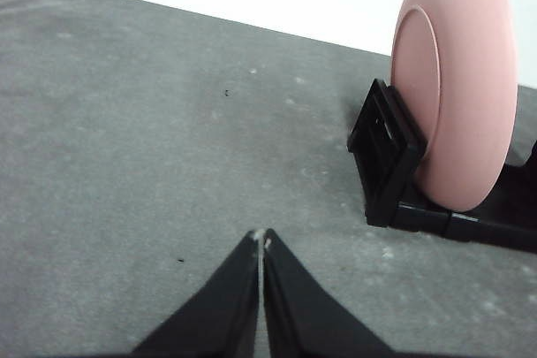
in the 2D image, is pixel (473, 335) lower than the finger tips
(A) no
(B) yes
(B)
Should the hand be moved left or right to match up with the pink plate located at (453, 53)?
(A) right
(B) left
(A)
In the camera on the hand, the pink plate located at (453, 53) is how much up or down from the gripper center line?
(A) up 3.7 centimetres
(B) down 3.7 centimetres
(A)
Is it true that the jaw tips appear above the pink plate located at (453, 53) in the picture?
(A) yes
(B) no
(B)
